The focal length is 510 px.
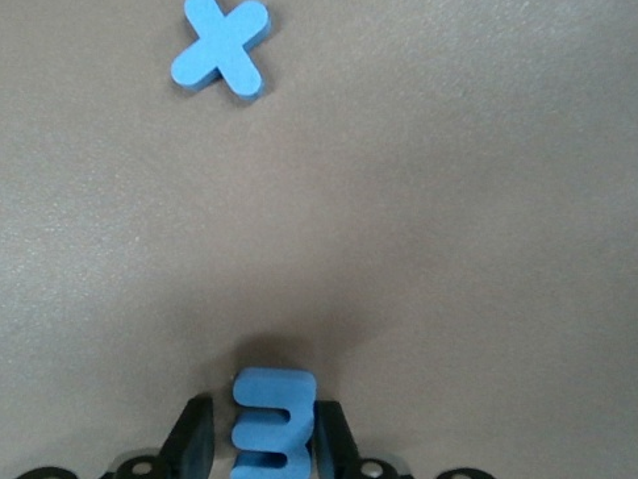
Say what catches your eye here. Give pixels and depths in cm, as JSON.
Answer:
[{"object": "blue letter", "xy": [269, 432], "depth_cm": 14.5}]

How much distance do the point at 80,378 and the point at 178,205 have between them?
0.06 m

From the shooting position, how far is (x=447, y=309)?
0.485ft

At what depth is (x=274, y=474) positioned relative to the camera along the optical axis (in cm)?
14.6

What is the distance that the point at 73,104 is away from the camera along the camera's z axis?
140mm

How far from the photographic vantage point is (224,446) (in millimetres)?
152

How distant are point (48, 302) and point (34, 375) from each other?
0.02 metres

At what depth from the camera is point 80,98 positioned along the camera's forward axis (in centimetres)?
14.0

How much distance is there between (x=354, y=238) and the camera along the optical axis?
145 mm

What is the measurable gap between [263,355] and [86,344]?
5.3 cm

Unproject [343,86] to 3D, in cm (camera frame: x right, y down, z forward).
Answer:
(0.7, -4.2, 14.0)

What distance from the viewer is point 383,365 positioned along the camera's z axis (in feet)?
0.49

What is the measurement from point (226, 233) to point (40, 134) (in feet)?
0.20

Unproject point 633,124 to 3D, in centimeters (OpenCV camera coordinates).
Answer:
(8.5, -3.1, 14.2)

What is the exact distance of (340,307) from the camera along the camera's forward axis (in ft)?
0.48
